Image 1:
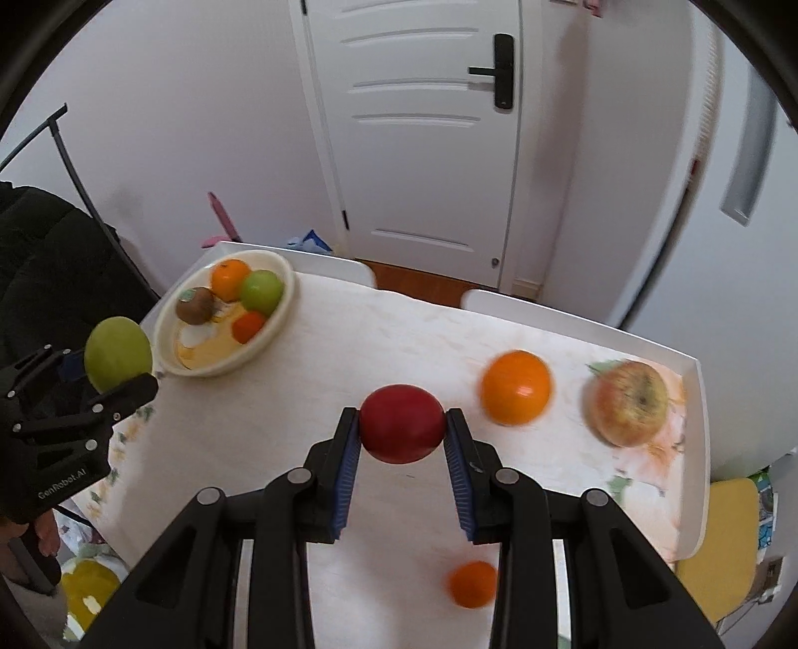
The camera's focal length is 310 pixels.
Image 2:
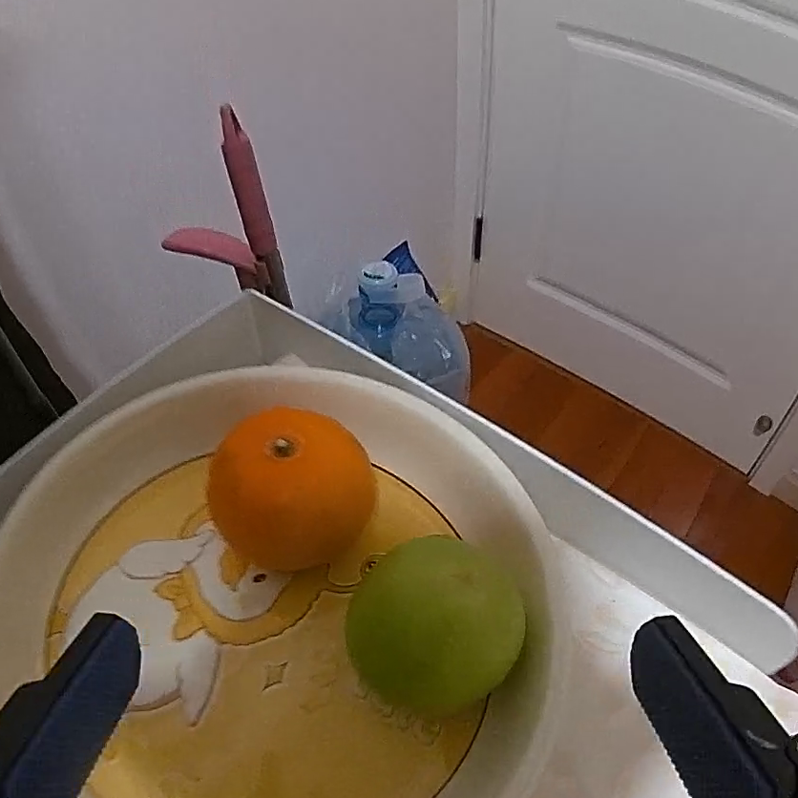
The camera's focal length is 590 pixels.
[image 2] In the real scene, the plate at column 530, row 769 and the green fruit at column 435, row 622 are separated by 4.9 centimetres, point to point.
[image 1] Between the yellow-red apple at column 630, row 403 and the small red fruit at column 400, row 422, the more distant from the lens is the yellow-red apple.
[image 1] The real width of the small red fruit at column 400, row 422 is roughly 3.1 centimetres.
